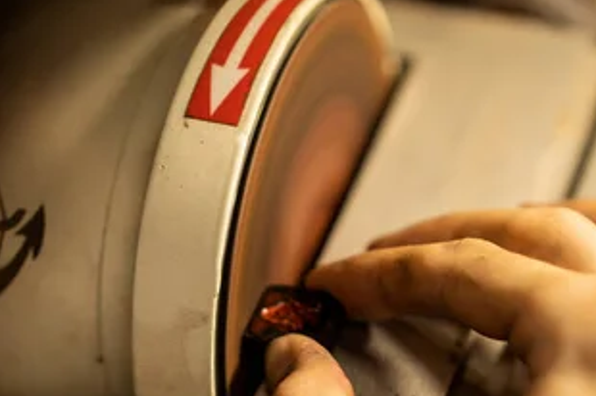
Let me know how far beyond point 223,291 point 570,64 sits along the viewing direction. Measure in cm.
Roughly 13.3 centimeters farther from the camera.
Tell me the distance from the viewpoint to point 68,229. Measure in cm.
Maybe 45.8 centimeters.
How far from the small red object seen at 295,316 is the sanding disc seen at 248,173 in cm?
They're about 4.6 centimeters apart.
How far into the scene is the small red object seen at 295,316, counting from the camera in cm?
I'd estimate 46.2 centimeters.
